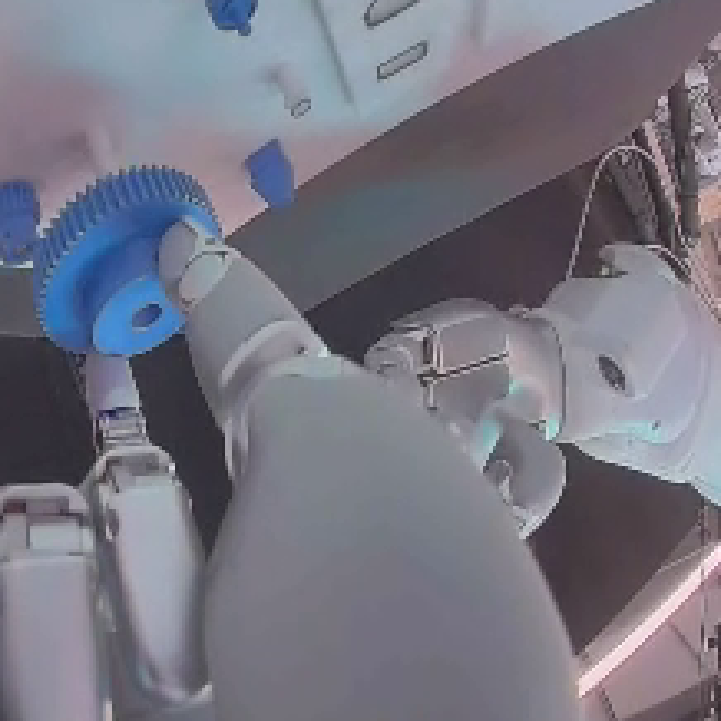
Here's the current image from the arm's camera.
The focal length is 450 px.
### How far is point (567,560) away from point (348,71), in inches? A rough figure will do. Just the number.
50

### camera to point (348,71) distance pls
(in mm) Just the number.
175

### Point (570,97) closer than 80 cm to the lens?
Yes

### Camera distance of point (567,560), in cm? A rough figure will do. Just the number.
118

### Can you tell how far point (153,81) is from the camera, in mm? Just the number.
130

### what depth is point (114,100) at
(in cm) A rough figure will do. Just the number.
13

